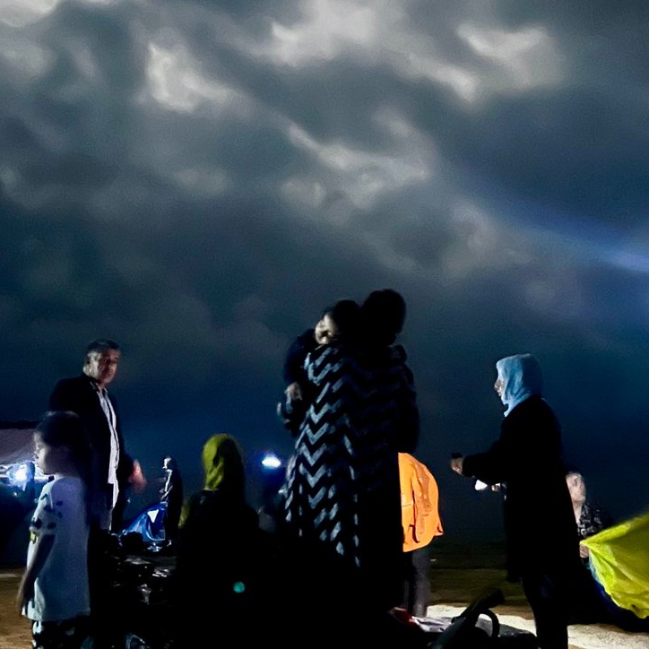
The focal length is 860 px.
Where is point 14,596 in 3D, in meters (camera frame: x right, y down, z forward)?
(-3.62, 3.18, 9.90)

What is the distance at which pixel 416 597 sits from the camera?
6410 millimetres

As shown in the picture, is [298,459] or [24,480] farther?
[24,480]

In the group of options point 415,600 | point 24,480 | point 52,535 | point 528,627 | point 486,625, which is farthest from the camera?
point 24,480

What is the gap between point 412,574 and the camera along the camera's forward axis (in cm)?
625

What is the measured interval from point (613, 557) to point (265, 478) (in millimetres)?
2826

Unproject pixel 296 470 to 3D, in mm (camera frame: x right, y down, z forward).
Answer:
(-144, 725, 4308)

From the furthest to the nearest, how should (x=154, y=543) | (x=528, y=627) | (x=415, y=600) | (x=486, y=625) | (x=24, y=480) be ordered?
(x=24, y=480) → (x=154, y=543) → (x=528, y=627) → (x=415, y=600) → (x=486, y=625)

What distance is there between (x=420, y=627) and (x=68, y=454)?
6.33ft

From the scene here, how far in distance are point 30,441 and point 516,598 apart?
17348 mm

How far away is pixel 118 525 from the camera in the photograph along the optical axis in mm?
6772

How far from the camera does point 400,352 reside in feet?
14.6

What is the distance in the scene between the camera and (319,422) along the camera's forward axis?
425 cm

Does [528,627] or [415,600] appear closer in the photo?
[415,600]

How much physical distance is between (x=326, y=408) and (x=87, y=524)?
1296 millimetres

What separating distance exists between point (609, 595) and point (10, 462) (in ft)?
60.7

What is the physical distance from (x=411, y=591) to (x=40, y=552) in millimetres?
3362

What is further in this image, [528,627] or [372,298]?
[528,627]

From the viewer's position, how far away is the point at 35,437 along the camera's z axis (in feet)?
13.1

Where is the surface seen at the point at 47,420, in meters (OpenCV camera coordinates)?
(-1.31, 0.46, 4.02)

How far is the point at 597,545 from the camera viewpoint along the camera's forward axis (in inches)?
282

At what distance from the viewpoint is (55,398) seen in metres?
5.34

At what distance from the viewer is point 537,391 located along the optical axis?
5165 mm
